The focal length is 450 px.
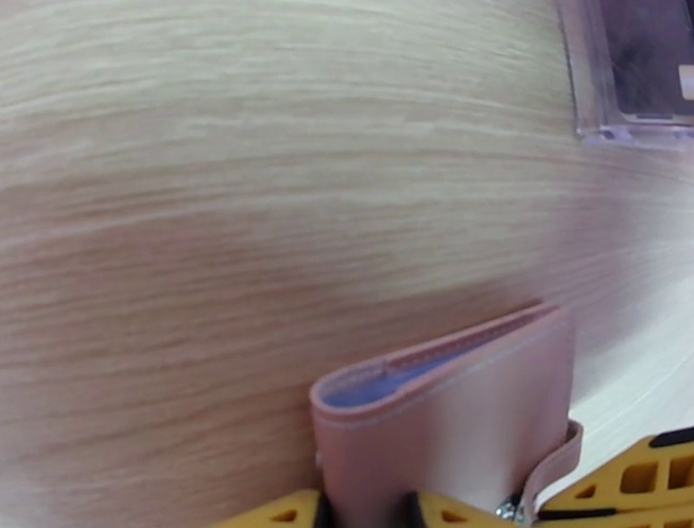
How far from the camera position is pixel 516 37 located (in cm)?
10.1

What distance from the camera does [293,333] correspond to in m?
0.085

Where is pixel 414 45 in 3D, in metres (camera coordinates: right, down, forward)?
(0.014, -0.048, 0.089)

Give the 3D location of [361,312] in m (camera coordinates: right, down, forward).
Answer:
(0.003, 0.010, 0.092)

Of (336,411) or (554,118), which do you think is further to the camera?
(554,118)

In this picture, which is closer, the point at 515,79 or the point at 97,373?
the point at 97,373

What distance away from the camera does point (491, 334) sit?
0.345 ft

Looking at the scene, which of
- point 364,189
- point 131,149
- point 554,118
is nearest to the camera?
point 131,149

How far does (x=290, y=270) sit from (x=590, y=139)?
0.099 meters

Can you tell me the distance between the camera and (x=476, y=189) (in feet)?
0.331

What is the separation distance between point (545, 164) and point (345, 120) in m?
0.061

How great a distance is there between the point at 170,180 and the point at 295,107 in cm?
2.7

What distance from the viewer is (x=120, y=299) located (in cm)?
7.0

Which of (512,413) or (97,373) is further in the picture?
(512,413)

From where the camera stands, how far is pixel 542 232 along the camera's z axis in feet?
0.372

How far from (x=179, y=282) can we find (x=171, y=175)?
0.061 feet

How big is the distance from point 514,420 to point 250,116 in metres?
0.089

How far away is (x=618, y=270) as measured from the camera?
136mm

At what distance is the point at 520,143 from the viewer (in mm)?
106

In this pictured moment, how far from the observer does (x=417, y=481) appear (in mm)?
85

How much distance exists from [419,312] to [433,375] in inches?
0.70

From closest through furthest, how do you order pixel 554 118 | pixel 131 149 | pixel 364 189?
1. pixel 131 149
2. pixel 364 189
3. pixel 554 118

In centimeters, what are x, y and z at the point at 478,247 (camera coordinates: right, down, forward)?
(3.1, -0.4, 10.3)
